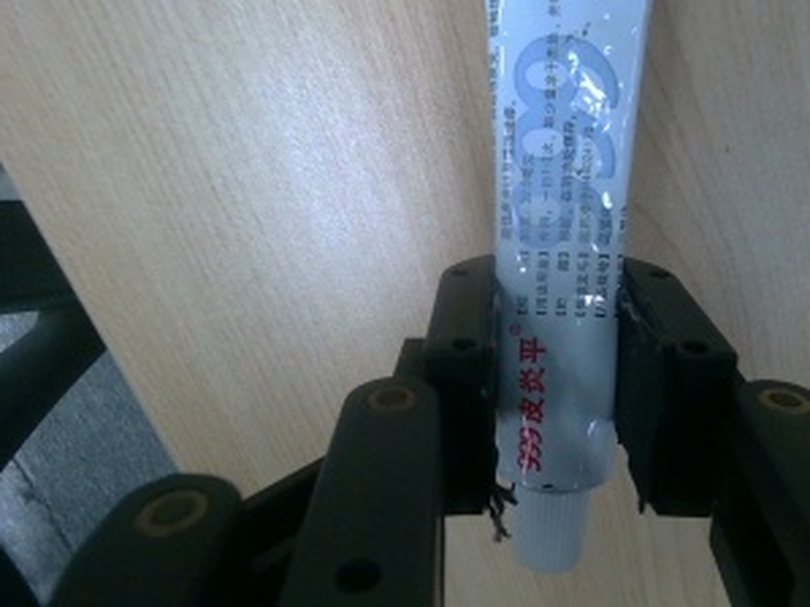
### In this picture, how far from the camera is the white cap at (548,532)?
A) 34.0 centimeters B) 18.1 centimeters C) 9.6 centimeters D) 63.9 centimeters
C) 9.6 centimeters

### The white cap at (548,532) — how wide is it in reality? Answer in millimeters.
11 millimeters

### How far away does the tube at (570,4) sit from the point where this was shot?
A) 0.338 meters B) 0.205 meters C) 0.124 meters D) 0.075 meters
D) 0.075 meters

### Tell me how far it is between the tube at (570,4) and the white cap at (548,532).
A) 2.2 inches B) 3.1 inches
B) 3.1 inches

